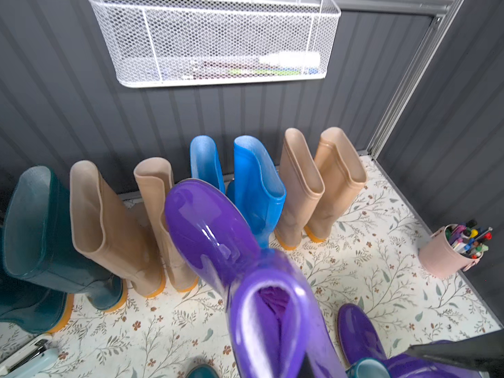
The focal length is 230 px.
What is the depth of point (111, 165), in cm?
61.3
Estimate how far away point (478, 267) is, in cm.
66.2
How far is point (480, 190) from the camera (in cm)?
61.8
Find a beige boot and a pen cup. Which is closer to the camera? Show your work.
Beige boot: pixel (110, 238), depth ≈ 32.7 cm
Pen cup: pixel (442, 261), depth ≈ 60.1 cm
Depths: 32.7 < 60.1
Closer to the camera: beige boot
